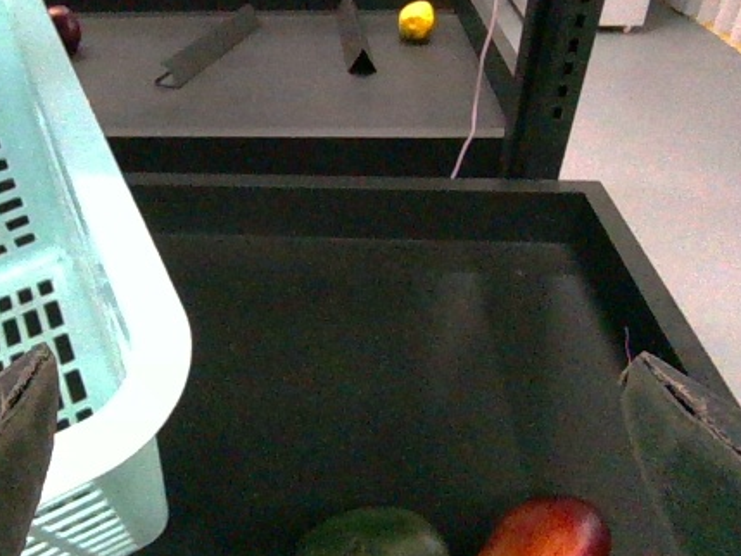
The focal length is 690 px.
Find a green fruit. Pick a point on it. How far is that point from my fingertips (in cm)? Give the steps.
Where the fingertips would meet: pixel (337, 375), depth ~ 10.0 cm
Green fruit: pixel (380, 553), depth ~ 46.0 cm
Forward = object depth - fingertip depth = 46.0 - 10.0 = 36.0 cm
Right of the fingertips ~ 5.7 cm
Down from the fingertips ~ 20.1 cm
Straight-line distance = sqrt(forward**2 + right**2 + down**2) = sqrt(36.0**2 + 5.7**2 + 20.1**2) = 41.6 cm
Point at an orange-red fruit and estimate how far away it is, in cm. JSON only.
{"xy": [546, 553], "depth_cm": 45.1}
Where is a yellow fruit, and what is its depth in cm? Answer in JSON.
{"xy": [415, 18], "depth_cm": 133.5}
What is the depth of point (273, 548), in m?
0.498
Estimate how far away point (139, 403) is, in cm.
18.3
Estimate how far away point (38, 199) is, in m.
0.430
